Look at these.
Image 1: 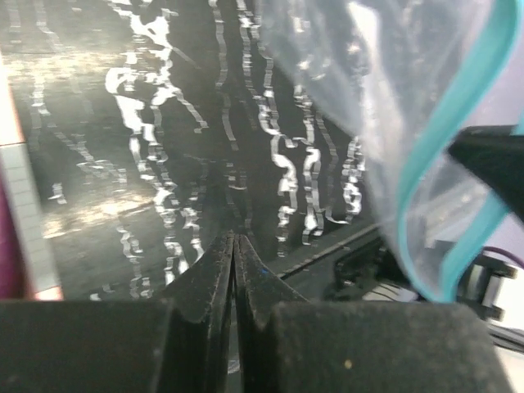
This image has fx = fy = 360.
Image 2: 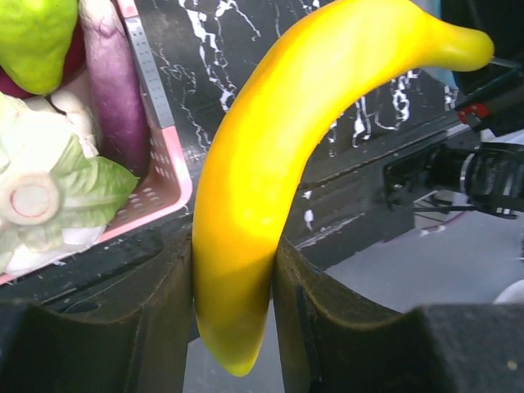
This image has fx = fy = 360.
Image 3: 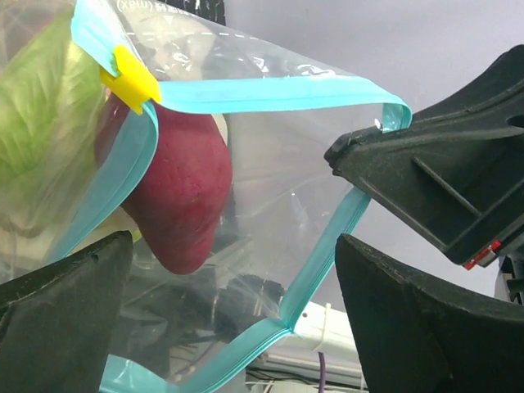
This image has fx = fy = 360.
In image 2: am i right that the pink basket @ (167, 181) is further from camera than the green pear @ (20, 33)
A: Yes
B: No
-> A
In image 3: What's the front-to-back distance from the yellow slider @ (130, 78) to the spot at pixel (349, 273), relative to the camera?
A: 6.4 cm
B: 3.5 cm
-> B
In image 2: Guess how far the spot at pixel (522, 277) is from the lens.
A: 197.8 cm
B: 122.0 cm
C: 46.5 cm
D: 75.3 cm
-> D
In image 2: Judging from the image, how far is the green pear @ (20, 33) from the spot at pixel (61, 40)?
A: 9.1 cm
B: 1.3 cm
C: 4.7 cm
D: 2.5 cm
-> D
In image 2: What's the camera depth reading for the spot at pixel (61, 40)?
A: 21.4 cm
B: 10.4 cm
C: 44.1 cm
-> A
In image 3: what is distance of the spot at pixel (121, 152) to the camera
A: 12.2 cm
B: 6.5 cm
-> A
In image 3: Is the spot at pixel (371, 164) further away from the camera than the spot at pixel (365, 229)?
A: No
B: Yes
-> A
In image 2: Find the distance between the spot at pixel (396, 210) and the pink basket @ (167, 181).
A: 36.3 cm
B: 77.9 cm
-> A
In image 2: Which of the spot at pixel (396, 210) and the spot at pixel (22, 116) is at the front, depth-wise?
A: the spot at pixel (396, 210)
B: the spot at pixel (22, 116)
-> B
